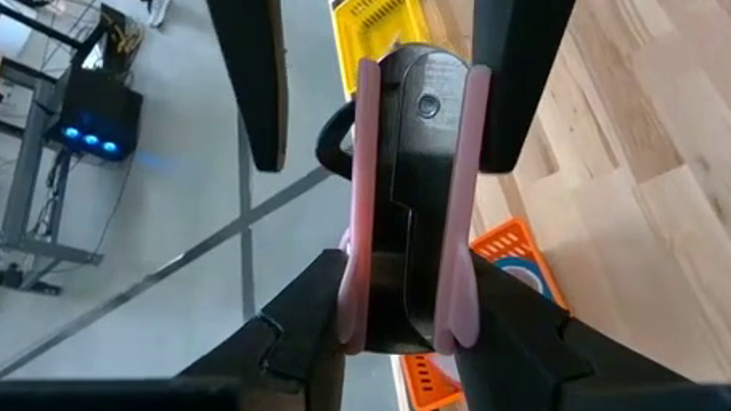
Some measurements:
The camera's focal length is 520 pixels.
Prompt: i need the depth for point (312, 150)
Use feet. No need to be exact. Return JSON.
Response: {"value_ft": 7}

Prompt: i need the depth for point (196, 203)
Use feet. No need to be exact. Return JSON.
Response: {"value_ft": 9}

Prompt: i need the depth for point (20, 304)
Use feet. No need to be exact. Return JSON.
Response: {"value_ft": 13}

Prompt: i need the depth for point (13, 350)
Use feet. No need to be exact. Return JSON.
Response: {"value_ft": 12}

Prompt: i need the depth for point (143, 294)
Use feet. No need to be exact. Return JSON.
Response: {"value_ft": 9}

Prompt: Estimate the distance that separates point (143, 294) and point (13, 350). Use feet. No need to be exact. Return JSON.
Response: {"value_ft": 6}

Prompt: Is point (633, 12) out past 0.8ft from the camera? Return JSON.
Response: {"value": true}

